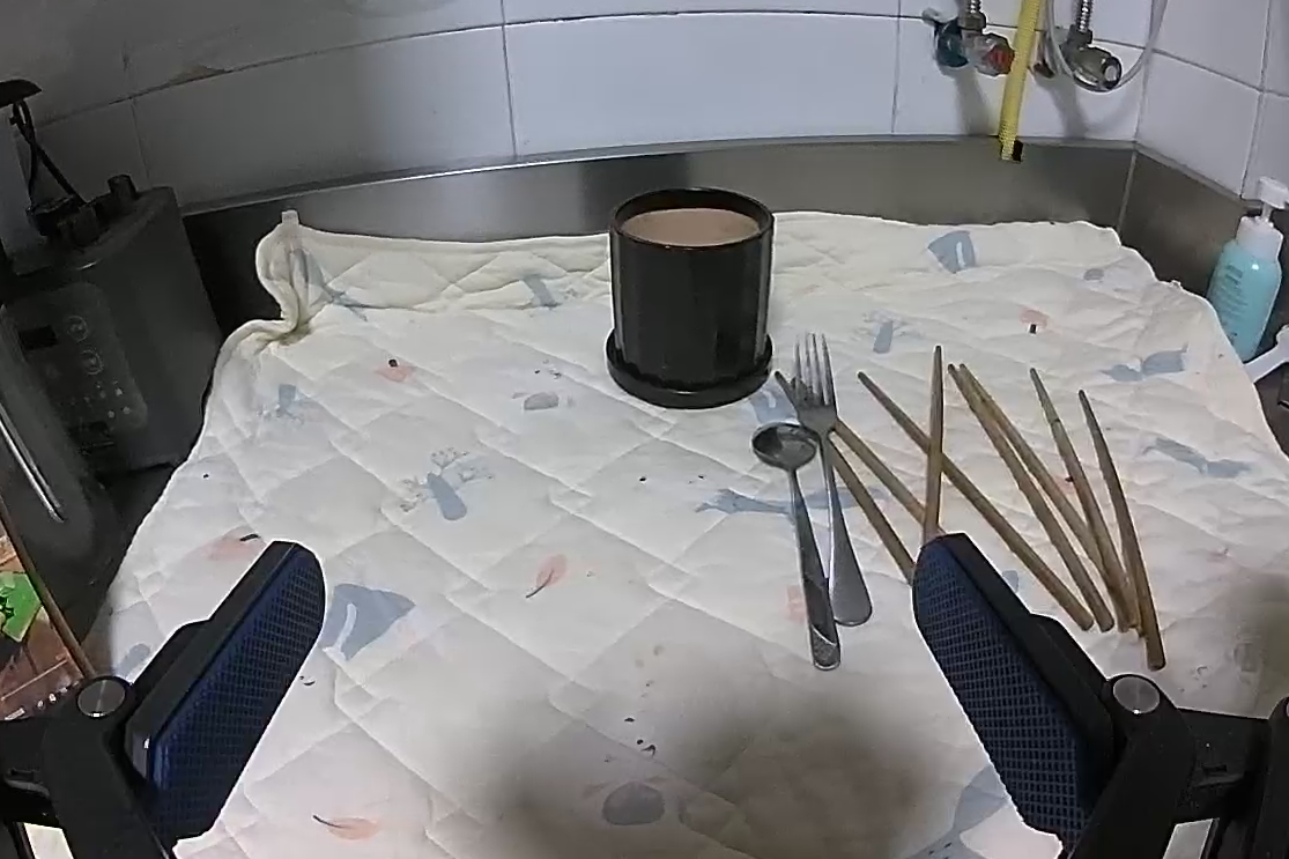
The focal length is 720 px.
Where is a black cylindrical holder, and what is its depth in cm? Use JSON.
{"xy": [694, 254], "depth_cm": 40.4}
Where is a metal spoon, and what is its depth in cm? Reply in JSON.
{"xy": [784, 447], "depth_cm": 41.4}
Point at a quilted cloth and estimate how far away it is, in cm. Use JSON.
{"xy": [558, 776], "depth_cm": 24.7}
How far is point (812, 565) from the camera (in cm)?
33.5
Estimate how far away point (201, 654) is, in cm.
7.4
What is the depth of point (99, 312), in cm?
35.6
